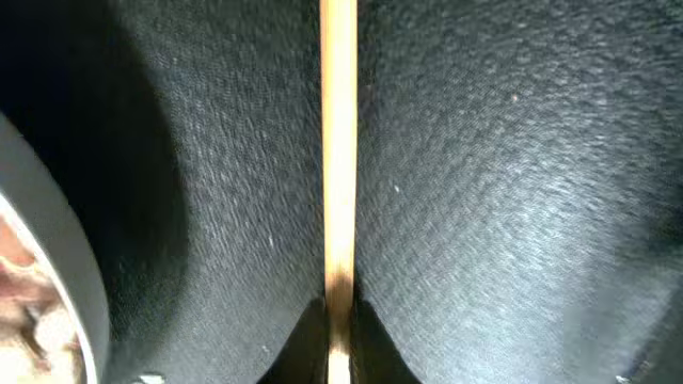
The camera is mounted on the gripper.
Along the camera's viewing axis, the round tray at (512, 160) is 77 mm out.
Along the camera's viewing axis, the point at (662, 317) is 95 mm out.
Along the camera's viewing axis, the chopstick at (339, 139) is 70 mm out.
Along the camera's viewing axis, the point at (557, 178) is 79 mm out.
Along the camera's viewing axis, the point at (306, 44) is 68 mm out.
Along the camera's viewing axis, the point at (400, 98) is 71 mm out.
